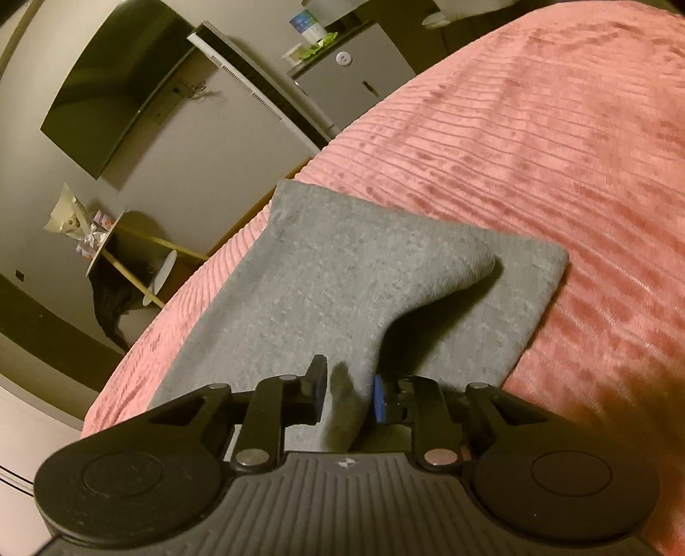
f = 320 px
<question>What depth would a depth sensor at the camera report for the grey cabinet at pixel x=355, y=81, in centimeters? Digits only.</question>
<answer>107.3</answer>
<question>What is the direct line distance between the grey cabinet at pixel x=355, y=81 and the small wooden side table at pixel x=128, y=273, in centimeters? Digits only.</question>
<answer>153.5</answer>
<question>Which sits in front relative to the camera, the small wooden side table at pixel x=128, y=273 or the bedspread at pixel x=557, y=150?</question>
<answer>bedspread</answer>
